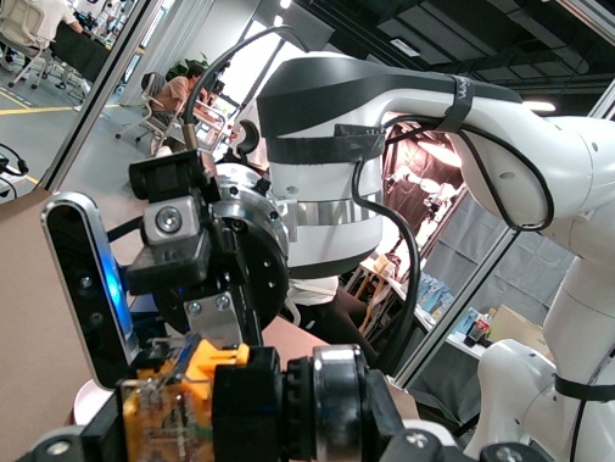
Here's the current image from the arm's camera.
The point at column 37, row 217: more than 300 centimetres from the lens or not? no
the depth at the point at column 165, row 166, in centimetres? From the viewpoint of this photo, the point at column 165, row 166 is 25.9 centimetres away.
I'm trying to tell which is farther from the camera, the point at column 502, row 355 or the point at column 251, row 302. Comparing the point at column 251, row 302 and the point at column 502, row 355, the more distant object is the point at column 502, row 355.
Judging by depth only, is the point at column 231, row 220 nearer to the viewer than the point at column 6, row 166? yes
